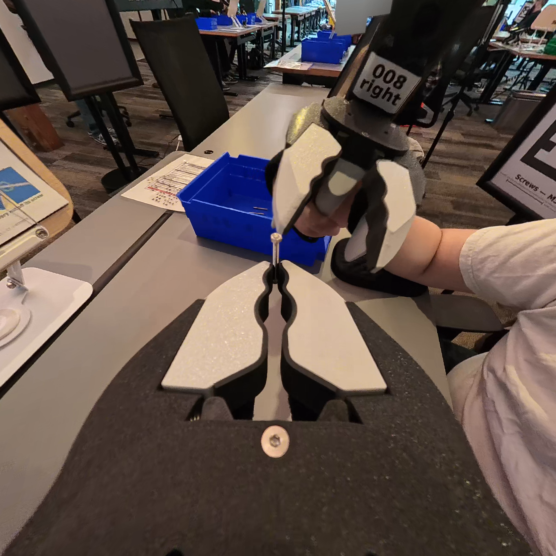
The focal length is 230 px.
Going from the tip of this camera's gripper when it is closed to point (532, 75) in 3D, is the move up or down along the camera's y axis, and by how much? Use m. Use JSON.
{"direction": "up", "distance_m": 3.227}

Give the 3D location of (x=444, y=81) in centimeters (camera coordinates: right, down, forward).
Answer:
(118.8, -140.3, 166.8)

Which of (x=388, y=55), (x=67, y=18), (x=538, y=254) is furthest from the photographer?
(x=67, y=18)

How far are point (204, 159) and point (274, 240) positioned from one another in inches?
30.33

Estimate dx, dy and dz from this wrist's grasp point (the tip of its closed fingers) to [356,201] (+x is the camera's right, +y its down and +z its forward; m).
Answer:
(0.061, -0.050, 0.033)

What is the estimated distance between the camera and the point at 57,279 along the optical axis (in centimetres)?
41.9

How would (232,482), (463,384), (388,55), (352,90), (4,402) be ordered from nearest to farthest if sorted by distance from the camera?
(232,482)
(388,55)
(352,90)
(4,402)
(463,384)

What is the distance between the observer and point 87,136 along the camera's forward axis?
2.533m

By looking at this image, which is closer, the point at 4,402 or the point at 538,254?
the point at 538,254

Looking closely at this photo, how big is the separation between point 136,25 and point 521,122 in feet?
14.083

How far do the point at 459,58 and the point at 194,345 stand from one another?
243.5cm

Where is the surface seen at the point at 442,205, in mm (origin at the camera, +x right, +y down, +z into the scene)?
(1343, -589, 1900)

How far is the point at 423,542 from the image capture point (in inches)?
1.48

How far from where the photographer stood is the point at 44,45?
22.33 inches

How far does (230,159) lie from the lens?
56.9 cm

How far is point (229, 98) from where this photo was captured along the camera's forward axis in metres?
3.566

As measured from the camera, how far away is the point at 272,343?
36.4cm

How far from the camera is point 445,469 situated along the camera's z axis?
49 millimetres

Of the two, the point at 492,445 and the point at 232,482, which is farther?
the point at 492,445

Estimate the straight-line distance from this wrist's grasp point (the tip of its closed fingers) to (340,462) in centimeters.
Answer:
10.8

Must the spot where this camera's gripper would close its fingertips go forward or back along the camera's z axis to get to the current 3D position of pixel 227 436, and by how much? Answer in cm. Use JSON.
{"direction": "back", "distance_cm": 9.4}

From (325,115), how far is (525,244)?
0.306 meters

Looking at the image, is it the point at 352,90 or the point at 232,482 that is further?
the point at 352,90

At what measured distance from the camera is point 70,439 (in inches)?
10.86

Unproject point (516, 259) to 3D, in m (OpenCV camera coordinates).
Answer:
(0.298, -0.023, 0.292)

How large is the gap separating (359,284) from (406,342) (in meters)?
0.123

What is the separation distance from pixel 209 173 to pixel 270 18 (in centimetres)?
628.2
